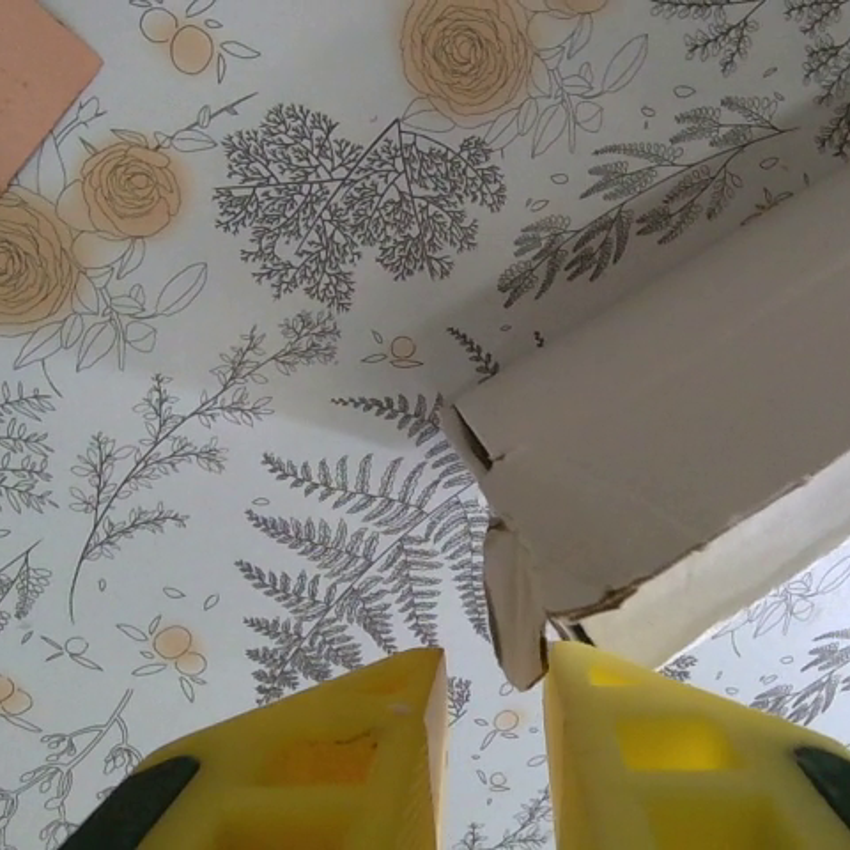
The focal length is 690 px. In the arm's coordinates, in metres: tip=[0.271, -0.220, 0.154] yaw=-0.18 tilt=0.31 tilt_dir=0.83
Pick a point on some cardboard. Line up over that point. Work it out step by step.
Cardboard: at (0, 69)
Going straight down, the gripper lands at: (422, 453)
Error right in the picture: about -0.108 m
Error up in the picture: about 0.113 m
Picture right, in the arm's axes = (cos(yaw), sin(yaw)) = (cos(-0.18), sin(-0.18)) = (0.984, -0.179)
Picture up, in the arm's axes = (-sin(yaw), cos(yaw)) = (0.179, 0.984)
Move = error right * picture right + error up * picture up = -0.108 * (0.984, -0.179) + 0.113 * (0.179, 0.984) = (-0.086, 0.131) m
Target = tip + move = (0.271, -0.220) + (-0.086, 0.131) = (0.185, -0.089) m
Length of the move = sqrt((-0.086)^2 + 0.131^2) = 0.157 m
Lined up before moving (within 0.02 m)? 0.157 >= 0.02, so no
